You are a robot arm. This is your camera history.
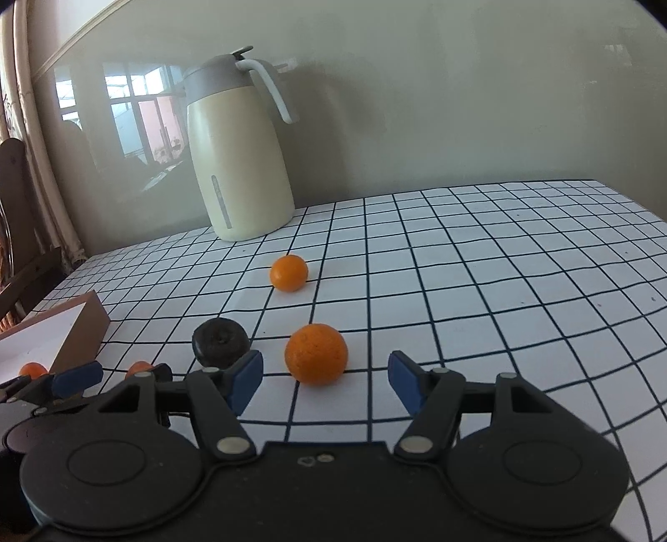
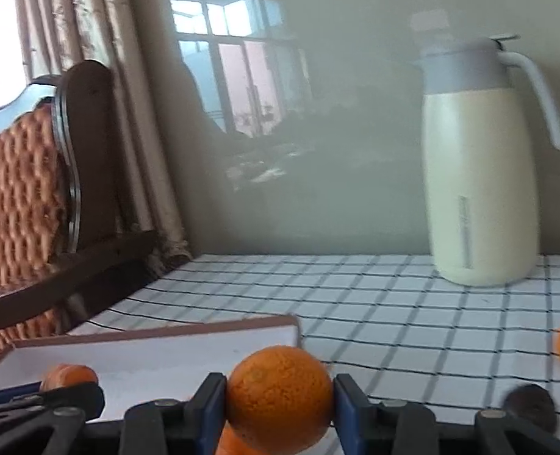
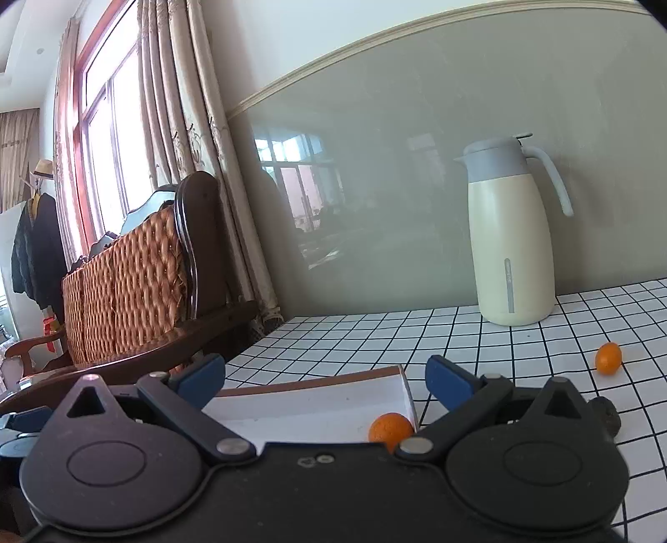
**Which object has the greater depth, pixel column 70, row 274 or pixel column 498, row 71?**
Pixel column 70, row 274

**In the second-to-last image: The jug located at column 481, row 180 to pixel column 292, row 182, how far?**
0.342 metres

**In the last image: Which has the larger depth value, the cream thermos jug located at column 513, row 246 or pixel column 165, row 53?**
Pixel column 165, row 53

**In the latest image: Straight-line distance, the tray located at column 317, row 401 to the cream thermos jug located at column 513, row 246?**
0.327 metres

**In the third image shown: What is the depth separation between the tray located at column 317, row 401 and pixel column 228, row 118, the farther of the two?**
0.385 metres

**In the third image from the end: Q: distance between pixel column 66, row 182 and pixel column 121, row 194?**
0.211 metres

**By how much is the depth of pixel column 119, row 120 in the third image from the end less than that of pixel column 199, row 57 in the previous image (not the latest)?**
0.276 metres

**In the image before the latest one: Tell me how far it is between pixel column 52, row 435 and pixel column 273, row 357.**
0.064 metres

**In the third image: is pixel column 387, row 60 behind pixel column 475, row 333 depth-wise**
Yes

